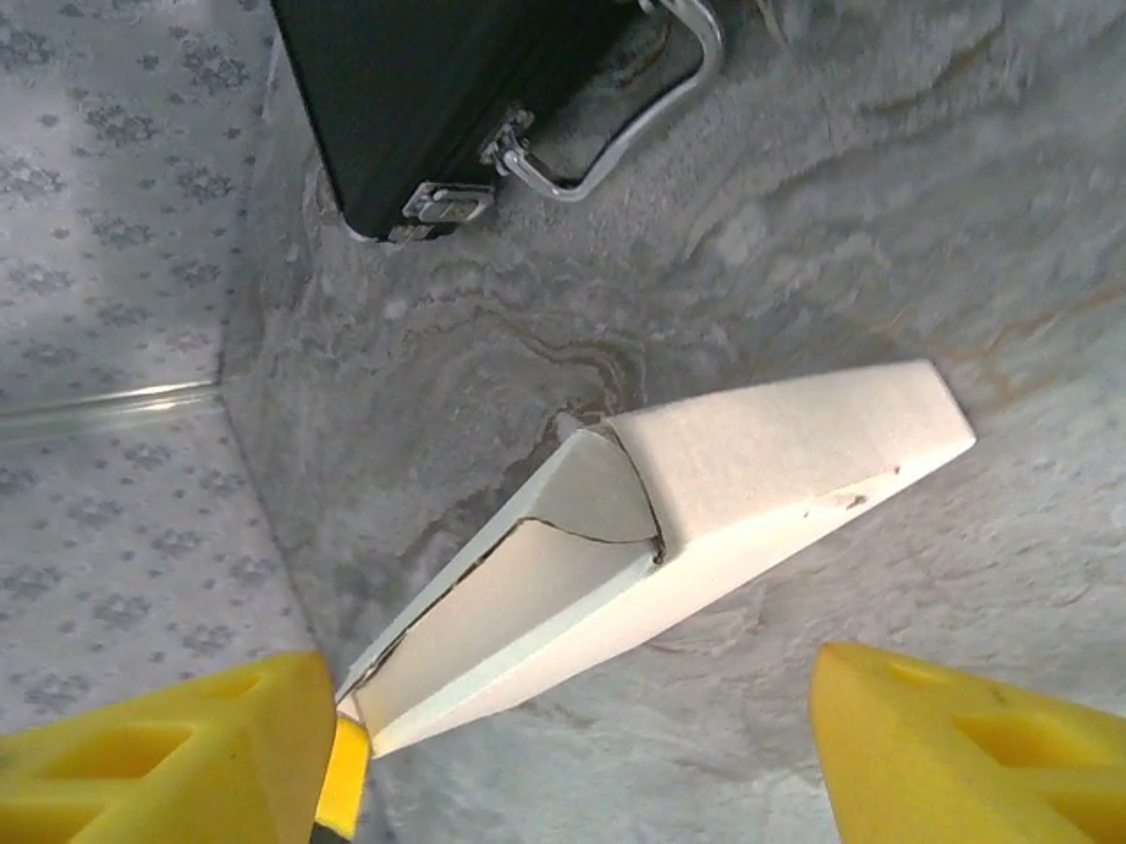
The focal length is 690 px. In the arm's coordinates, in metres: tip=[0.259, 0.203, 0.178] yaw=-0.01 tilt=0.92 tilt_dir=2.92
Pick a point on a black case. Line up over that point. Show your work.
Black case: pixel (412, 83)
Where the gripper would land: (1031, 446)
Offset right in the image ≈ -0.209 m
Offset up in the image ≈ 0.117 m
Image right, in the arm's axes = (cos(yaw), sin(yaw)) = (cos(-0.01), sin(-0.01)) = (1.000, -0.010)
Image up, in the arm's axes = (-sin(yaw), cos(yaw)) = (0.010, 1.000)
Move = offset right * image right + offset up * image up = -0.209 * (1.000, -0.010) + 0.117 * (0.010, 1.000) = (-0.208, 0.119) m
New position = tip + move = (0.259, 0.203) + (-0.208, 0.119) = (0.051, 0.322) m
Length of the move = sqrt((-0.208)^2 + 0.119^2) = 0.240 m
Already lined up (within 0.02 m)? 0.240 >= 0.02, so no
